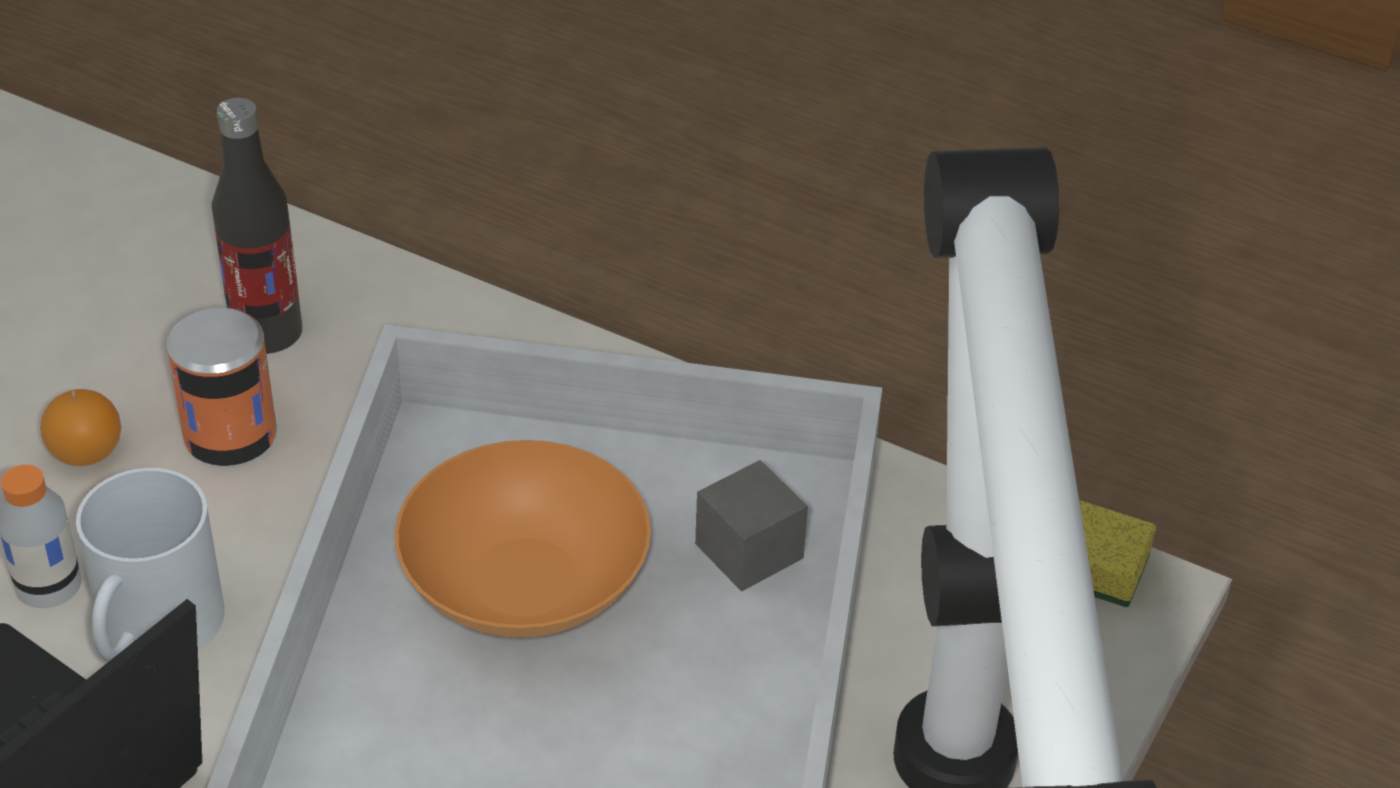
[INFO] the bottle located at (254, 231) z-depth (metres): 1.9
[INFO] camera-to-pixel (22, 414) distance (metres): 1.9
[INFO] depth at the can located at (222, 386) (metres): 1.8
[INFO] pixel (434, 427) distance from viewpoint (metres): 1.9
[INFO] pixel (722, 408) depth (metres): 1.9
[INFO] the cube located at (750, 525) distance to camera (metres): 1.8
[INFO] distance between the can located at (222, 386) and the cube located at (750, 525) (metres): 0.4
